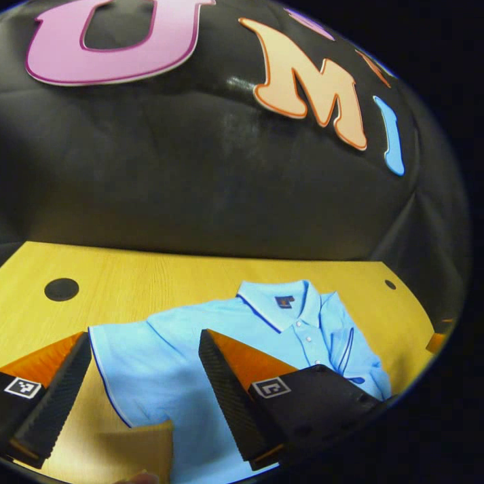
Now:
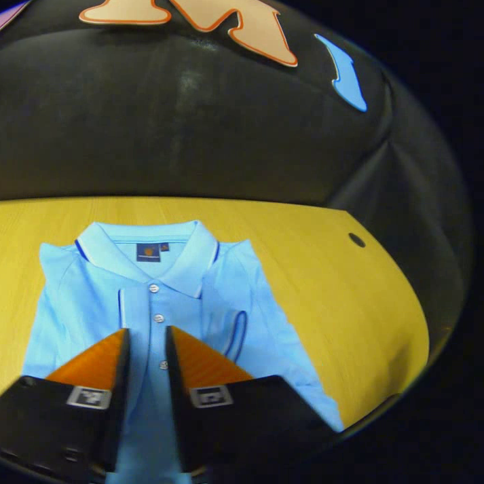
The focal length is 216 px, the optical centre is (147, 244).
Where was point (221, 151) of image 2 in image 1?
[314, 226]
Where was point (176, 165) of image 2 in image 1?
[286, 237]
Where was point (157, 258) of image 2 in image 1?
[289, 306]
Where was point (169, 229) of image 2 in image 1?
[290, 286]
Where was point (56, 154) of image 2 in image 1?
[210, 219]
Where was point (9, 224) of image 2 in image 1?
[162, 275]
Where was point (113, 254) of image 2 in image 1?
[266, 304]
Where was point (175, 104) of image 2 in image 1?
[298, 193]
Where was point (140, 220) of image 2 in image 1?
[266, 279]
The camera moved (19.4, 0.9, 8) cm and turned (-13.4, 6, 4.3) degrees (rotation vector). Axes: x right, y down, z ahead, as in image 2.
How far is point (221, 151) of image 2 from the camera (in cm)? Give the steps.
Same point in image 1: (314, 226)
Lens distortion: too large to triangulate
Depth by eye ≈ 28.9 cm
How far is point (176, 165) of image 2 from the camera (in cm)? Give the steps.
Same point in image 1: (286, 237)
Lens distortion: too large to triangulate
Depth by eye ≈ 30.9 cm
